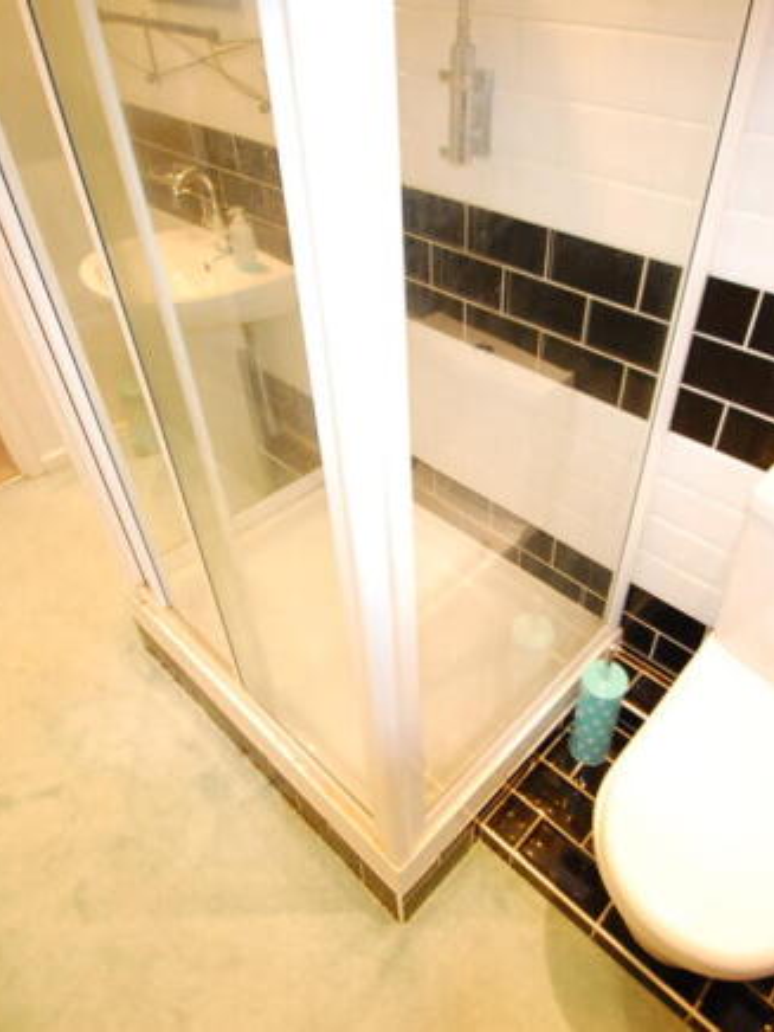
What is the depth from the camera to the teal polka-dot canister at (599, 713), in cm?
135.6
